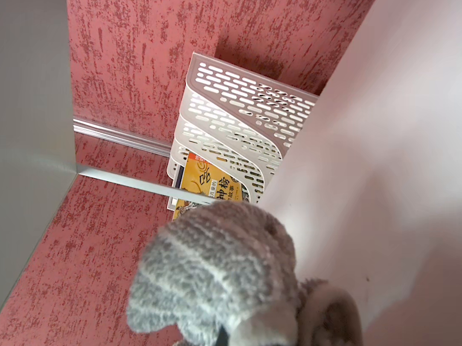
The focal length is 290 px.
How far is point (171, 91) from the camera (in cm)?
72.0
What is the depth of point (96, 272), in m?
0.770
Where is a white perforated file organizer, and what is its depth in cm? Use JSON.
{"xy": [244, 114], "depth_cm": 49.4}
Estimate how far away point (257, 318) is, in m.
0.069
